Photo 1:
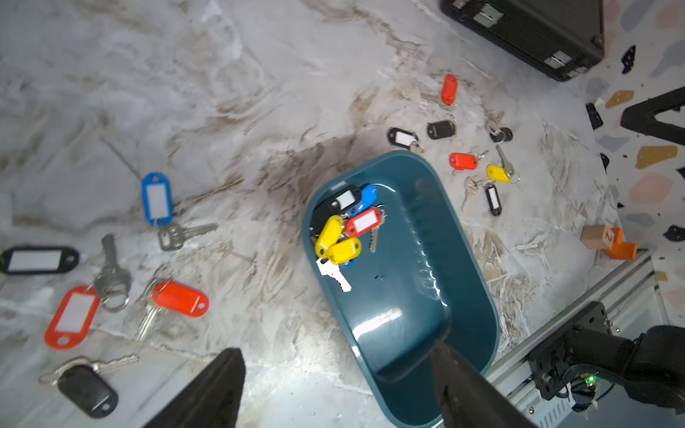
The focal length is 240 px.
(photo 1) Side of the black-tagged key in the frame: left.
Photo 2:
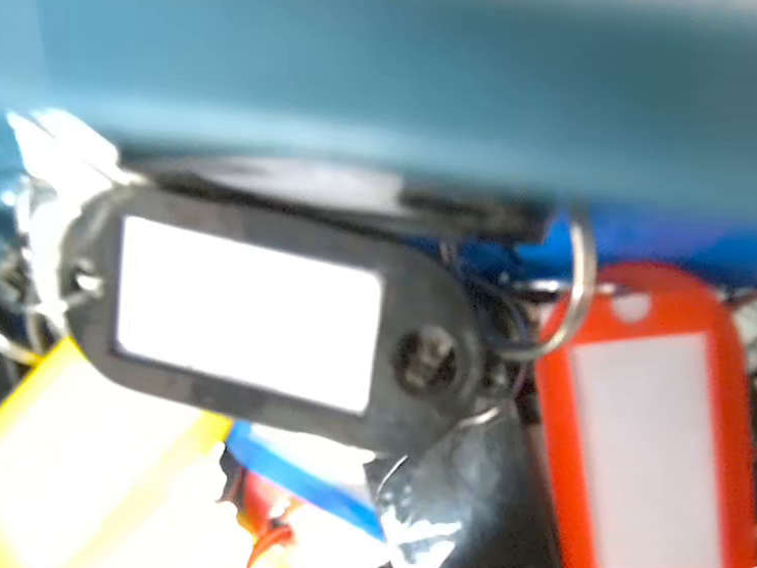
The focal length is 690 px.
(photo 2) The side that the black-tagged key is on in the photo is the left.
